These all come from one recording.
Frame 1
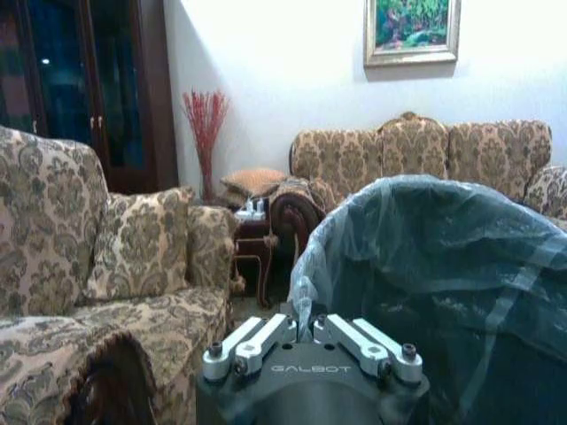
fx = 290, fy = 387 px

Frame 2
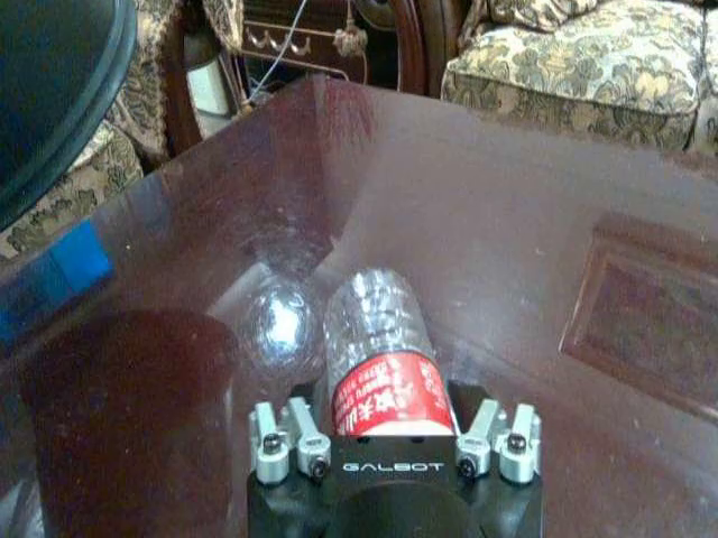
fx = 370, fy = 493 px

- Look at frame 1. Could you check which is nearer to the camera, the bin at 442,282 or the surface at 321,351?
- the surface at 321,351
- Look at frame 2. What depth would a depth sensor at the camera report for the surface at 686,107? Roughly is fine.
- 2 ft
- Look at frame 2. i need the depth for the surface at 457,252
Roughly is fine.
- 1 ft
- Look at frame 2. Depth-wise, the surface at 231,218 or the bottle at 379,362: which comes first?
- the bottle at 379,362
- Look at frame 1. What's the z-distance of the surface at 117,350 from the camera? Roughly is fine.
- 2 ft
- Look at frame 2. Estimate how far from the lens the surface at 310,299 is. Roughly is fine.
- 1 ft
